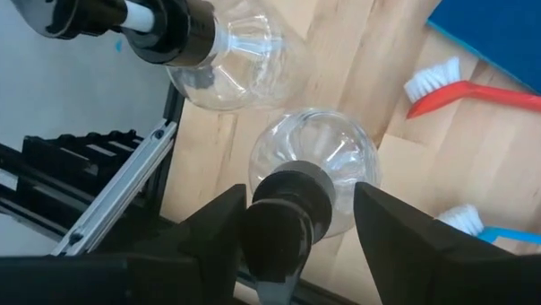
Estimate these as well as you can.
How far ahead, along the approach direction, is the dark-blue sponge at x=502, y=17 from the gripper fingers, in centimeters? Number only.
13.3

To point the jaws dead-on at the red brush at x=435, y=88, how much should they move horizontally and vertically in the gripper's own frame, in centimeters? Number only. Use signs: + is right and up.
[10.5, 2.1]

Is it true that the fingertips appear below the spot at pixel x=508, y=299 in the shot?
no

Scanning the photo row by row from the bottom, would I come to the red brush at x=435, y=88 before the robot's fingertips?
no

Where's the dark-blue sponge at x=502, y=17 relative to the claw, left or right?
right

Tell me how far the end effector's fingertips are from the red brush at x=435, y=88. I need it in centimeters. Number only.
15.5

